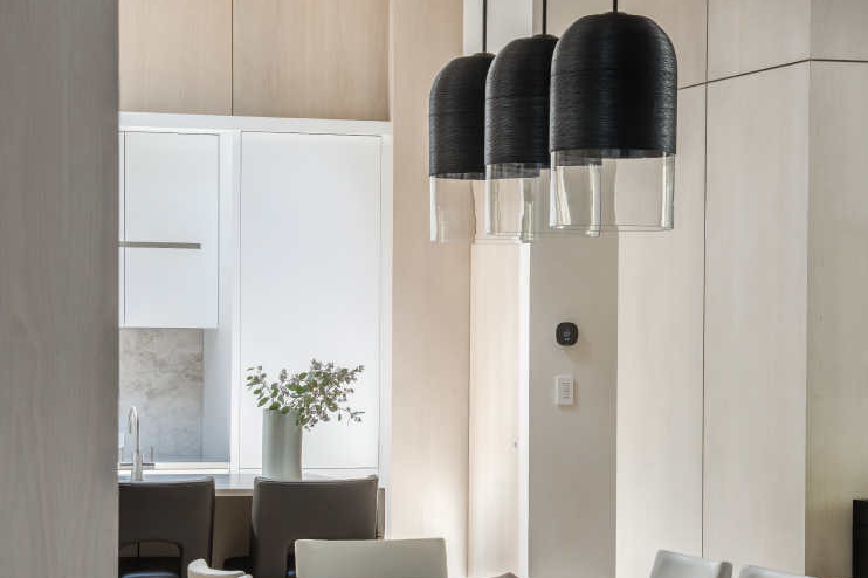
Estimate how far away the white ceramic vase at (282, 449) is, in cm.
615.2
